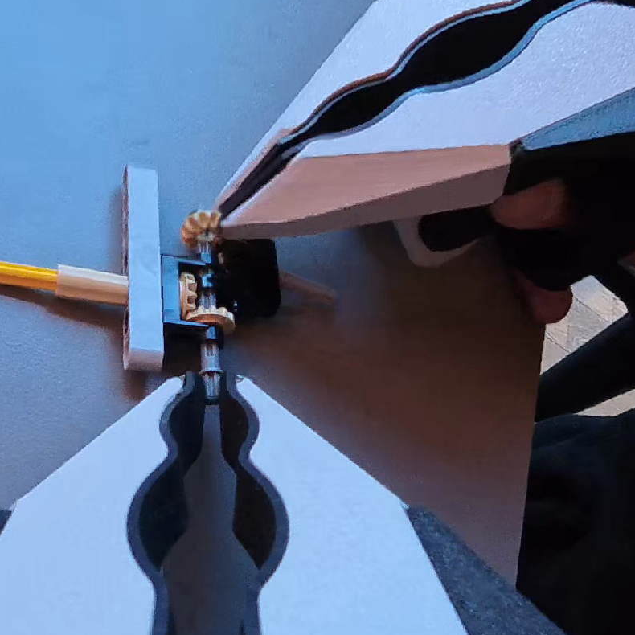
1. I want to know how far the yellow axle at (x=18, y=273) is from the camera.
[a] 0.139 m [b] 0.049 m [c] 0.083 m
[a] 0.139 m
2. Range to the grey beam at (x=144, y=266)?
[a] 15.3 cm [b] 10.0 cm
[a] 15.3 cm
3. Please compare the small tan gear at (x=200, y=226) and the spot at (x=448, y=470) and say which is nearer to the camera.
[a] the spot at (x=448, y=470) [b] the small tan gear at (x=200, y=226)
[b] the small tan gear at (x=200, y=226)
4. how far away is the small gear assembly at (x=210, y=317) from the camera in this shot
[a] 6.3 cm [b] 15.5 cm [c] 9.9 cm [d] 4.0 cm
[b] 15.5 cm
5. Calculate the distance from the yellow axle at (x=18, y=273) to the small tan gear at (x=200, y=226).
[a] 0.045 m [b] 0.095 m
[a] 0.045 m
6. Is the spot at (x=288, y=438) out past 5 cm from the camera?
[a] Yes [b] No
[a] Yes
